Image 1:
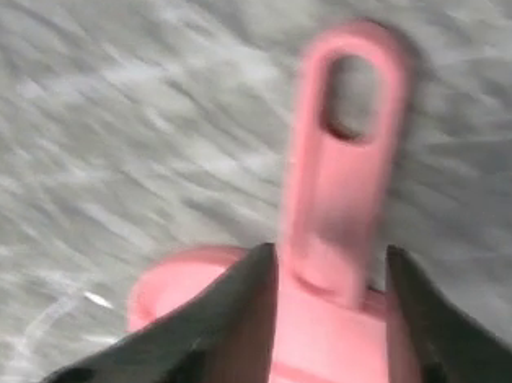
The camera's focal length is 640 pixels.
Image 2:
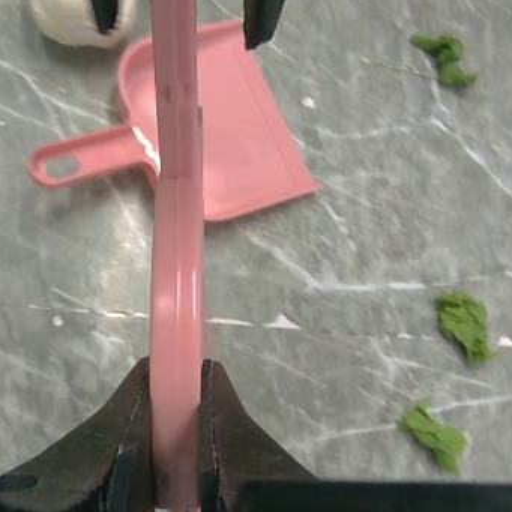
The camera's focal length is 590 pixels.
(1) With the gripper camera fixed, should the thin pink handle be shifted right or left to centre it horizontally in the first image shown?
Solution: left
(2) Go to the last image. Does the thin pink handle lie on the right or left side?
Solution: left
